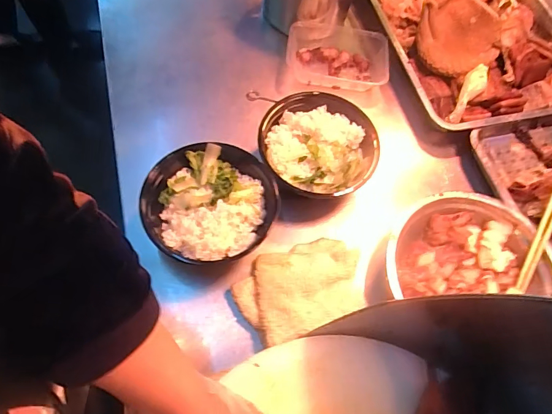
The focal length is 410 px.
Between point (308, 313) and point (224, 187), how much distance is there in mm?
197

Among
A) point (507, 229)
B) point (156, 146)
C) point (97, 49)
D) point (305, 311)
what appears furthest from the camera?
point (97, 49)

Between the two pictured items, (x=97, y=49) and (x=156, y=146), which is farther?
(x=97, y=49)

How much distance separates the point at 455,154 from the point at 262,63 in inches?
14.44

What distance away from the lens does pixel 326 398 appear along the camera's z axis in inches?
17.71

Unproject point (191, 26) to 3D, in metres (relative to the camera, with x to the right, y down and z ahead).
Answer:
(-0.158, -0.341, 0.770)

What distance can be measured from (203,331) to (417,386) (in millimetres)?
260

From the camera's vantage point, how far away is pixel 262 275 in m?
0.530

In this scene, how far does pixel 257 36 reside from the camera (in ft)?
2.511

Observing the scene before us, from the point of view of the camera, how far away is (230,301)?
1.764ft

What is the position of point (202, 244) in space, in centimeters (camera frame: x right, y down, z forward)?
(-9.2, 4.7, 51.5)

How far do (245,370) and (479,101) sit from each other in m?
0.569

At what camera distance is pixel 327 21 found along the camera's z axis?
739mm

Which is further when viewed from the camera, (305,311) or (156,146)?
(156,146)

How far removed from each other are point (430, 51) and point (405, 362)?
0.517m

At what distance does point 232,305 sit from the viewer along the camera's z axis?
53.5 centimetres

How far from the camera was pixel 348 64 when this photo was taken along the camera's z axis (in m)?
0.732

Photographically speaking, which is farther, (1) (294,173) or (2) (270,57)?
(2) (270,57)

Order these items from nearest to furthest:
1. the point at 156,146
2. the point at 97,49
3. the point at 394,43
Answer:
the point at 156,146 < the point at 394,43 < the point at 97,49

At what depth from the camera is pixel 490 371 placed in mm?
490

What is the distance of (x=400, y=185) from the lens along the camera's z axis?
2.489 feet

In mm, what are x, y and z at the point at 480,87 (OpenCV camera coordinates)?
(326, -191, 652)

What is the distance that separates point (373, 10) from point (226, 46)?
0.282m
